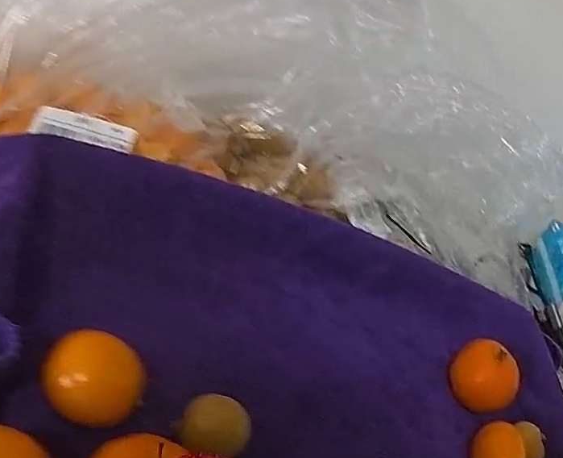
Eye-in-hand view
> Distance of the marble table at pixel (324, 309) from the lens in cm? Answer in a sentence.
The camera can't see the marble table from here.
> Which of the two, the small yellow-green fruit at pixel (216, 426) or pixel (473, 380), is further from the camera? Tell me briefly.
Pixel (473, 380), by depth.
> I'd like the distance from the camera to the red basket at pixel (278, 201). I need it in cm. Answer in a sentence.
I can't find the red basket in this picture.
